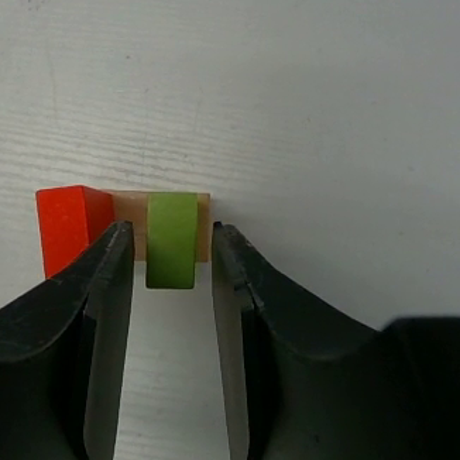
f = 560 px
If one person said the red block at <76, 216> is left of the small lime-green wooden block at <172, 213> and another said the small lime-green wooden block at <172, 213> is left of the red block at <76, 216>, which claim would be wrong, the second claim or the first claim?
the second claim
Suppose the robot spins its wrist half a turn around the camera's viewing axis. Would the small lime-green wooden block at <172, 213> then appear left or right of the red block at <76, 216>?
left
